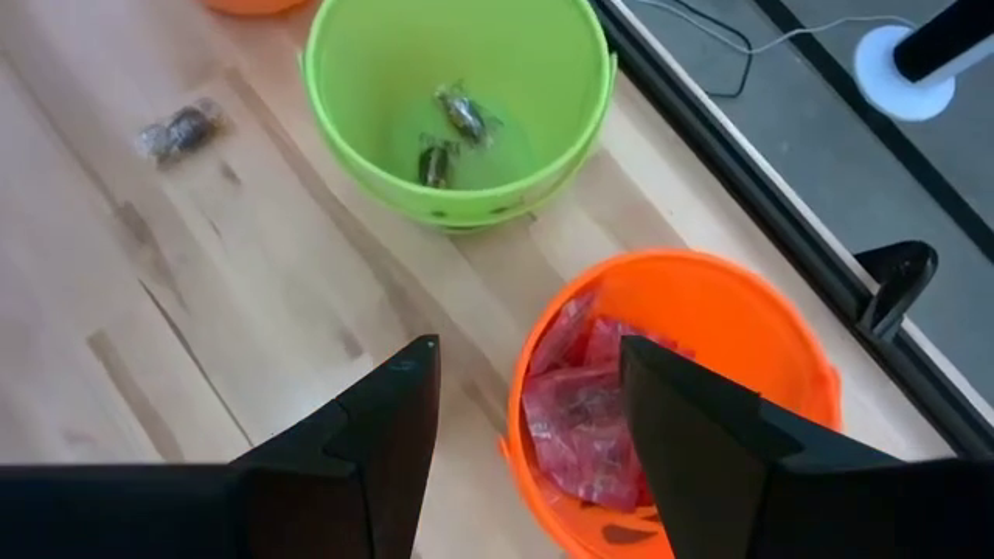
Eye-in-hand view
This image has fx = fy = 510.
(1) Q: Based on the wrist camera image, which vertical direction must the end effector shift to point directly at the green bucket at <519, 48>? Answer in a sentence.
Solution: As shown by the wrist cam, the gripper reaches the green bucket at <519, 48> in aim by moving up.
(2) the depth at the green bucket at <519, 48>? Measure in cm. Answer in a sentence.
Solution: Looking through the camera, the green bucket at <519, 48> is about 30.8 cm away.
